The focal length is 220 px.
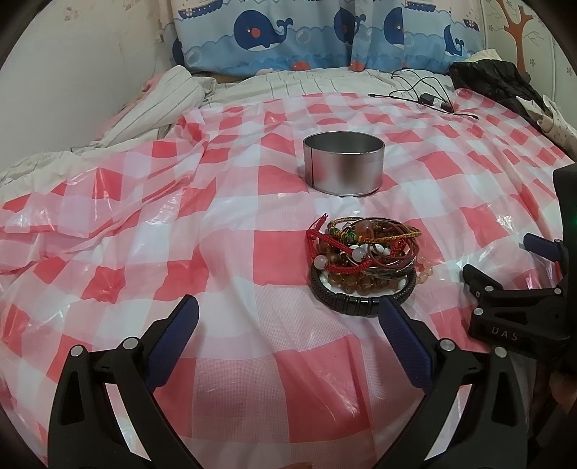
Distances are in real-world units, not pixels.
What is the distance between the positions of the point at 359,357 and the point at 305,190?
0.594 ft

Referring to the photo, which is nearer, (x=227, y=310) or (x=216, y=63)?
(x=227, y=310)

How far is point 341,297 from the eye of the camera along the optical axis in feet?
0.438

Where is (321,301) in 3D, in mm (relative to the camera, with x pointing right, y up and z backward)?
(23, -44, -143)

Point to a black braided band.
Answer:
(360, 301)

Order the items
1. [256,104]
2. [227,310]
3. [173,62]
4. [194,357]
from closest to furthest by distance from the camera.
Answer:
[194,357] < [227,310] < [256,104] < [173,62]

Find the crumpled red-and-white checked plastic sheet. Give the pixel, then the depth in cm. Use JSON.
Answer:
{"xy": [144, 217], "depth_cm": 23.5}

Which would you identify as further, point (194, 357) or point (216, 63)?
point (216, 63)

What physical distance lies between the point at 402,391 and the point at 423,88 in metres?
0.964

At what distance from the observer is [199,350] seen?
125 millimetres

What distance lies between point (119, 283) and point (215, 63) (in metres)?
1.001

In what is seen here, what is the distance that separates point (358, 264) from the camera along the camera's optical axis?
0.148 m

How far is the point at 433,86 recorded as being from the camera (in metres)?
0.614

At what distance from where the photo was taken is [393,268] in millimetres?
135

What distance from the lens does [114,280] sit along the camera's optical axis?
0.633ft

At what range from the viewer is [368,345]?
0.348ft

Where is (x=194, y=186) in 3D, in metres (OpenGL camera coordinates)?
(-0.121, 0.064, -0.268)

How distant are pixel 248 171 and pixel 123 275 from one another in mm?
189

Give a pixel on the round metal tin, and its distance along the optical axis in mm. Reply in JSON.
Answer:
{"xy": [343, 162], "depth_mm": 215}

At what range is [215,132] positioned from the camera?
451 millimetres
